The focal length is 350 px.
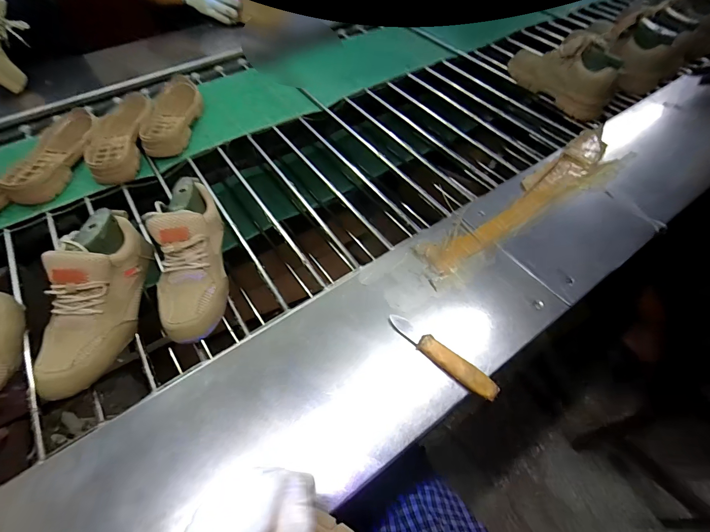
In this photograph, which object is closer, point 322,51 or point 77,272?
point 77,272

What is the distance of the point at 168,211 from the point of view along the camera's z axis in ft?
1.717

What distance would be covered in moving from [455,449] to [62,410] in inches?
37.52

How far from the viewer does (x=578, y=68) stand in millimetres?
770

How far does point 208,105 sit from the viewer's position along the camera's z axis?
87.8cm

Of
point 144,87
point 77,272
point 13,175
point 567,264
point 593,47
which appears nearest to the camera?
point 77,272

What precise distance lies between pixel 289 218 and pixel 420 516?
81.9 cm

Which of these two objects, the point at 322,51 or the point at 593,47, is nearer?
the point at 593,47

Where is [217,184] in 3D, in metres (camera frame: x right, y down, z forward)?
(-0.464, -0.277, 1.182)

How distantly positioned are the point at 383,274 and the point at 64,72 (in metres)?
1.111

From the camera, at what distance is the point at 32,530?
36.0 centimetres

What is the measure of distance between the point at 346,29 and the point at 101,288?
104.5cm

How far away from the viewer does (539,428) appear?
1075 mm

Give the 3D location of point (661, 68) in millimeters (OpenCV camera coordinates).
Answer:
(739, -477, 843)

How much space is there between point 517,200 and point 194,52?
3.463ft

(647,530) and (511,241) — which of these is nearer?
(511,241)

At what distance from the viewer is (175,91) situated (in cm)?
87.4

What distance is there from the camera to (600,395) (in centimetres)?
106.8

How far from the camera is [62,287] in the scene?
467 mm

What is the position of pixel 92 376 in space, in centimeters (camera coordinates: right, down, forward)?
(-35.1, 14.8, 46.8)

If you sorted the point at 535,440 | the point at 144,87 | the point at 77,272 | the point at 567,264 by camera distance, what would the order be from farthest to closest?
the point at 535,440, the point at 144,87, the point at 567,264, the point at 77,272

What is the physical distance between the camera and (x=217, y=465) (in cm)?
40.4

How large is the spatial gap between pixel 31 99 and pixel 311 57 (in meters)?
0.725
